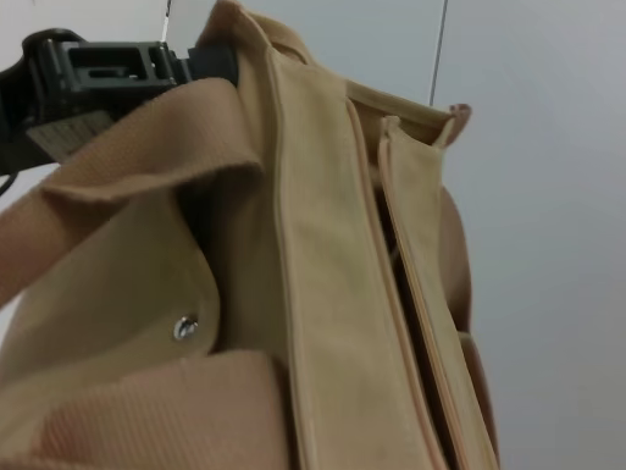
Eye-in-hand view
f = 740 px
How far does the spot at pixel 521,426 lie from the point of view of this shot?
563 mm
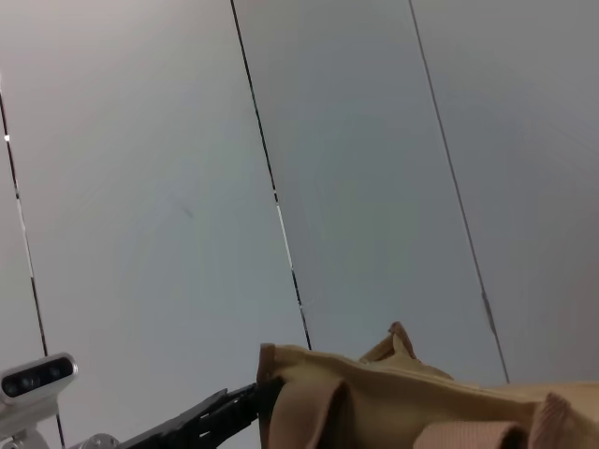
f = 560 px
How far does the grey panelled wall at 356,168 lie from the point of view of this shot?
798 mm
